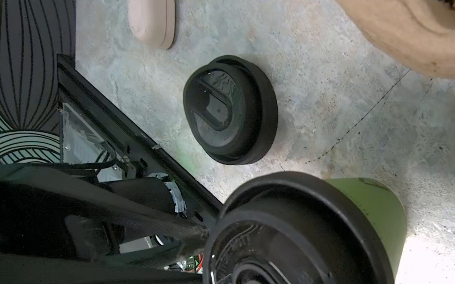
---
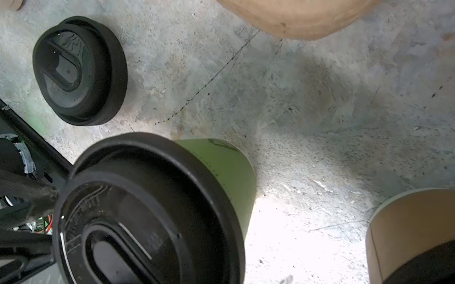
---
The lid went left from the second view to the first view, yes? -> No.
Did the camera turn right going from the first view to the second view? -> Yes.
